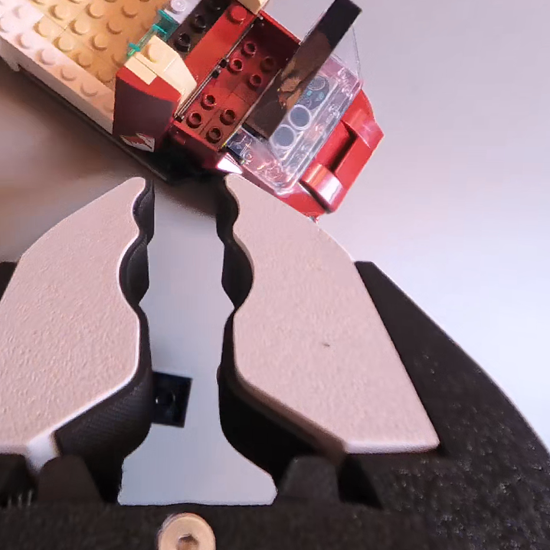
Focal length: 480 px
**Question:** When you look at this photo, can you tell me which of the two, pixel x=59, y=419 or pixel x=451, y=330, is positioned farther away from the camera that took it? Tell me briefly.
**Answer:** Ranking pixel x=59, y=419 and pixel x=451, y=330 by depth, the farther comes out as pixel x=451, y=330.

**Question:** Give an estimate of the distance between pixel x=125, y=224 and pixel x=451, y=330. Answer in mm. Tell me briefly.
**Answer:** The estimated distance from pixel x=451, y=330 to pixel x=125, y=224 is 147 millimeters.

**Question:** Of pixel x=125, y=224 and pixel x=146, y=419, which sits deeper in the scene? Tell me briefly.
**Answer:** Seen from the camera, of pixel x=125, y=224 and pixel x=146, y=419 the further one is pixel x=125, y=224.

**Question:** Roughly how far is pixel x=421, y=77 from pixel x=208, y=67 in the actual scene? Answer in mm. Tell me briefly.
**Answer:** Between pixel x=421, y=77 and pixel x=208, y=67, the distance is 114 millimeters.

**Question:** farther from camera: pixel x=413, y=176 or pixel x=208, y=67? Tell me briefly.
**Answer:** Depth comparison of pixel x=413, y=176 and pixel x=208, y=67: the farther is pixel x=413, y=176.

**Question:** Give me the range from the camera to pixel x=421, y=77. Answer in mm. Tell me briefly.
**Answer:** From where the picture was taken, pixel x=421, y=77 is about 207 millimeters away.

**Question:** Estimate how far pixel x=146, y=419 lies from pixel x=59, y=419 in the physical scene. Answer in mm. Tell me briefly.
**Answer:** The distance from pixel x=59, y=419 to pixel x=146, y=419 is 17 millimeters.

